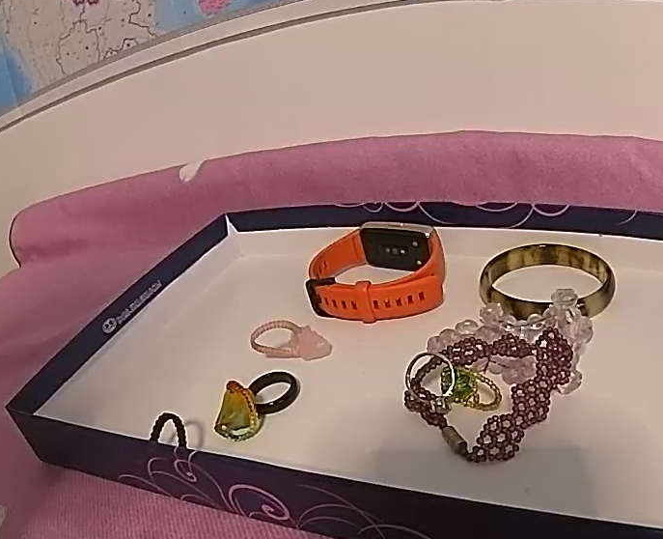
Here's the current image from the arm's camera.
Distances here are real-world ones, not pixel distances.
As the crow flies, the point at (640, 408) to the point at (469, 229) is 0.138m.
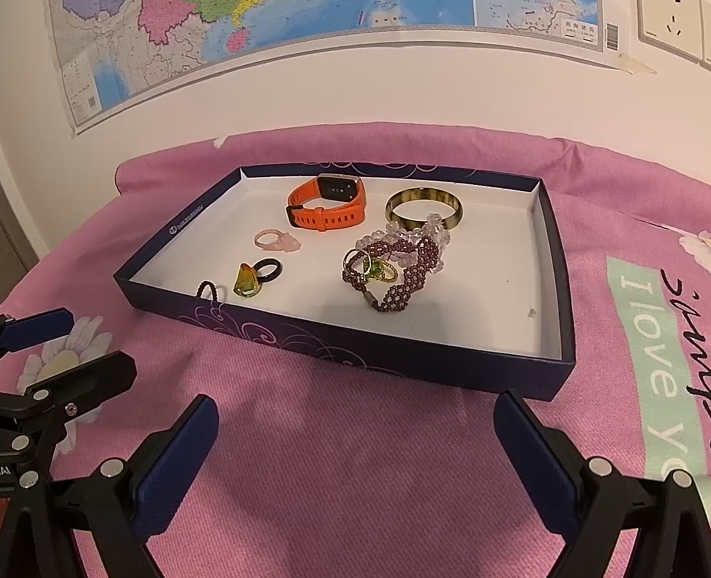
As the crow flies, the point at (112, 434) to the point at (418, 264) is 0.211m.
